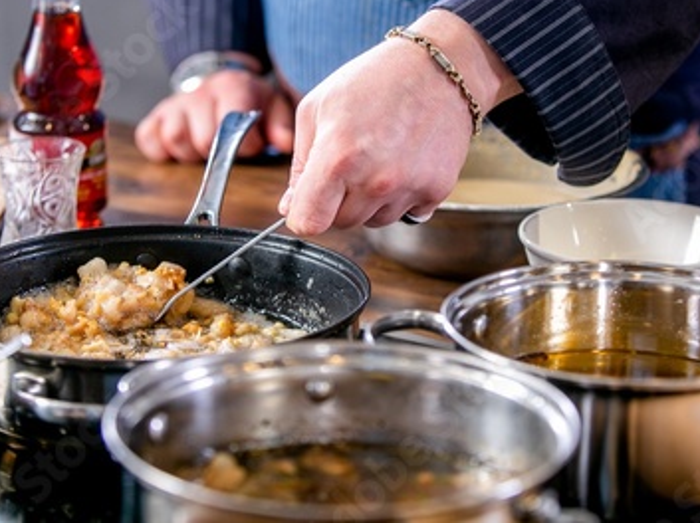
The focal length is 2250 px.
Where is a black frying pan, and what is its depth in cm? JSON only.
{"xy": [195, 248], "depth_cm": 141.2}
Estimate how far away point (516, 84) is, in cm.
145.2
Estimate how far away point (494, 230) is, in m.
1.492
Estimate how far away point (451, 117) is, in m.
1.373
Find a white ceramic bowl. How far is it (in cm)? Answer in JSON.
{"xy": [635, 234], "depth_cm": 149.9}
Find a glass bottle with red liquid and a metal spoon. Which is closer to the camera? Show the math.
Glass bottle with red liquid: pixel (64, 64), depth ≈ 160.1 cm
Metal spoon: pixel (219, 266), depth ≈ 138.2 cm
Compare the depths: 138.2 < 160.1
Closer to the camera: metal spoon
